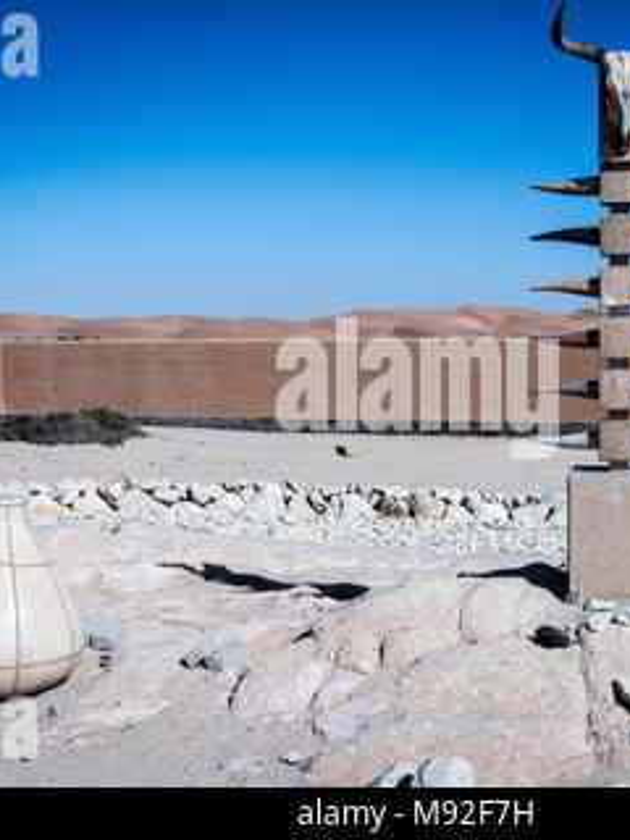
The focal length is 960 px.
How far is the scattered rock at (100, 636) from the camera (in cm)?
548.6
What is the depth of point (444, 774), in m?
3.63
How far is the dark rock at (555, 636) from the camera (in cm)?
484.0
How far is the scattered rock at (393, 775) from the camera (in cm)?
374.5
